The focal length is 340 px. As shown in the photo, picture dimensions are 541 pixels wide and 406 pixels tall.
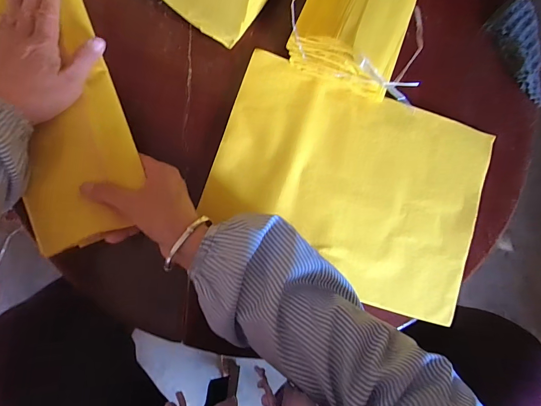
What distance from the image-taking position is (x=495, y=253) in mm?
1086

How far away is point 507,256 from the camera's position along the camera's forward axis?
1035 millimetres

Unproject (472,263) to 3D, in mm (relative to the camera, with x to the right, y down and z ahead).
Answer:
(286, 85, 480)

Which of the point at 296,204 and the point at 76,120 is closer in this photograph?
the point at 76,120

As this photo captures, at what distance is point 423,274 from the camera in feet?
1.445

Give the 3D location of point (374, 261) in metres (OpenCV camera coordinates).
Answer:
(0.132, 0.074, 0.433)

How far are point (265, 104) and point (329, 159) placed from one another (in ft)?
0.351

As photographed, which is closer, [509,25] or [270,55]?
[270,55]

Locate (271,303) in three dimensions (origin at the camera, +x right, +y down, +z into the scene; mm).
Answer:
(1, 88, 300)

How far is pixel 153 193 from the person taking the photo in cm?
33.6

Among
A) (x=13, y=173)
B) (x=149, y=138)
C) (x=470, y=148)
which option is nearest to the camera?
(x=13, y=173)

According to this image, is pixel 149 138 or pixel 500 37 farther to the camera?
pixel 500 37

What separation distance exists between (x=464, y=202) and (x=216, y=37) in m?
0.393

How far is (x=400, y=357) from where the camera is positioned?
0.276 m

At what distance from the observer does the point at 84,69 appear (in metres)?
0.346

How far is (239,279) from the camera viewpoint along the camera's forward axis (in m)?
0.292

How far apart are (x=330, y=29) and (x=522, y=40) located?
0.314 m

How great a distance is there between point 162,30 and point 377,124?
0.305 metres

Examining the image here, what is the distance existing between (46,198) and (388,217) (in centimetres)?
38.9

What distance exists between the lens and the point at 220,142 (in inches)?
16.39

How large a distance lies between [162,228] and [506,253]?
43.24 inches

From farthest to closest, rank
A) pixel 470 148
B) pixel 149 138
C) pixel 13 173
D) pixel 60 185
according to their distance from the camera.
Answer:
1. pixel 470 148
2. pixel 149 138
3. pixel 60 185
4. pixel 13 173

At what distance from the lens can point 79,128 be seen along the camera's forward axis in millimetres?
348
